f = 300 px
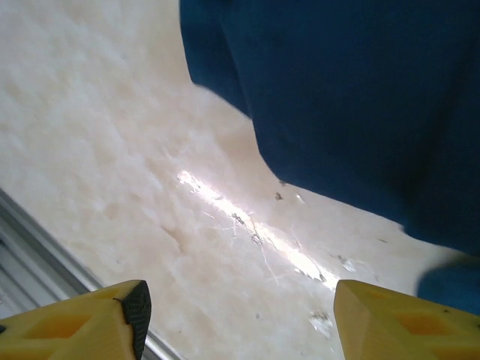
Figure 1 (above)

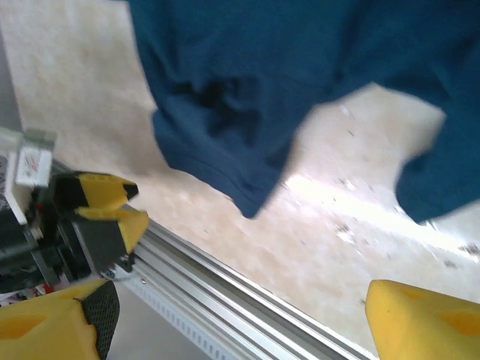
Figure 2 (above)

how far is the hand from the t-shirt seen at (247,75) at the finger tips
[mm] 180 millimetres.
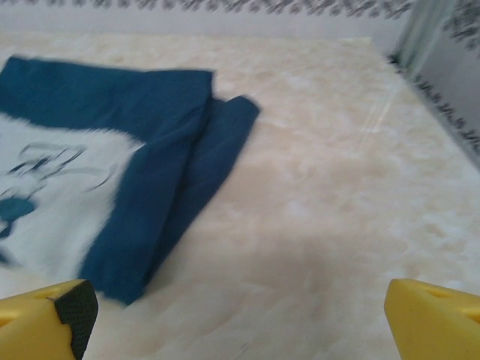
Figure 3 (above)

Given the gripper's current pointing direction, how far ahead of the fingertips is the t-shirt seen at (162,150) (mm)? 131 millimetres.
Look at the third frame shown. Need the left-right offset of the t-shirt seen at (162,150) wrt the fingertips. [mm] Left by 55 millimetres.
